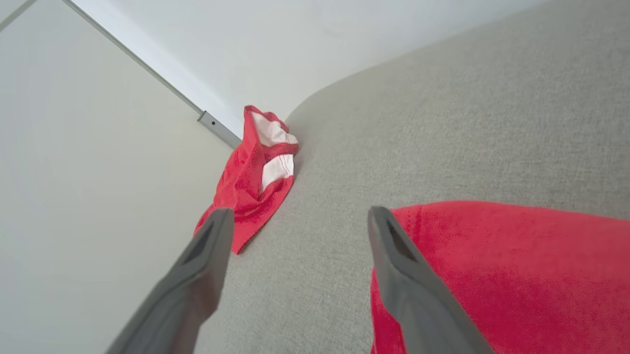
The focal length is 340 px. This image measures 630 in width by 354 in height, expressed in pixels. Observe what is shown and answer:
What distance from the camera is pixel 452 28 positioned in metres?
0.50

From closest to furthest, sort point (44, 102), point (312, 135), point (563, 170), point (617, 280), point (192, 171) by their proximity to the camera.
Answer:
point (617, 280), point (563, 170), point (312, 135), point (44, 102), point (192, 171)

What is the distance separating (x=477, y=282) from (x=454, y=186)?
90mm

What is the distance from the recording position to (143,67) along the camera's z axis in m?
0.98

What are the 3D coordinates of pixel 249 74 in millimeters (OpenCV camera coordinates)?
(-168, -263, 873)

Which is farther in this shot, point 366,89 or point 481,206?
point 366,89

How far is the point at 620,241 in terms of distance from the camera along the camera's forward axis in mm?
114

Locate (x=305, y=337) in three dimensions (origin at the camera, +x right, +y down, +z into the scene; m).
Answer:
(-0.006, 0.114, 0.241)

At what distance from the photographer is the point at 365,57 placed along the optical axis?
0.64m

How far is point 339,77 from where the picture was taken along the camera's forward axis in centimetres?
71.6

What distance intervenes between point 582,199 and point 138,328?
18.7 cm

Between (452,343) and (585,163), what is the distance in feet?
0.52

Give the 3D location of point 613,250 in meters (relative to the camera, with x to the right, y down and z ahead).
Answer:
(0.102, 0.025, 0.114)

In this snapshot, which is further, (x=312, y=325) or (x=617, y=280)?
(x=312, y=325)

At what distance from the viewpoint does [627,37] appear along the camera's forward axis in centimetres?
19.8

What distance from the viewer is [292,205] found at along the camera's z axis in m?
0.36

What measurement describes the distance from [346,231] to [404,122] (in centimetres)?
11.0

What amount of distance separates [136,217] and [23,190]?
265 mm

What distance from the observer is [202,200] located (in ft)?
3.45

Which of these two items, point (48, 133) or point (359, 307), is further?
point (48, 133)

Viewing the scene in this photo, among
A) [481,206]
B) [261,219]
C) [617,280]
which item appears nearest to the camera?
[617,280]

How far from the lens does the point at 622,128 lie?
0.17 meters

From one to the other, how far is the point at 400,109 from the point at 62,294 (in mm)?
940
